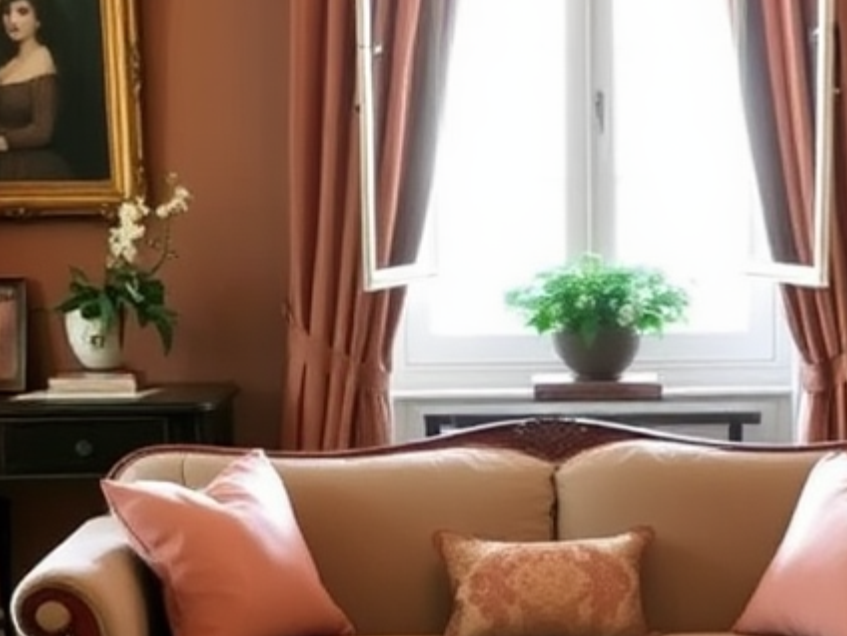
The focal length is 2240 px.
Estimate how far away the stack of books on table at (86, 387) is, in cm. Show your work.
Edges: (43, 390), (141, 390)
Actual span ≈ 26.6 cm
Span in the image = 141 − 43 = 98 px
Distance = focal length × actual span / span in the image = 2240 × 26.6 / 98 = 608.0 cm
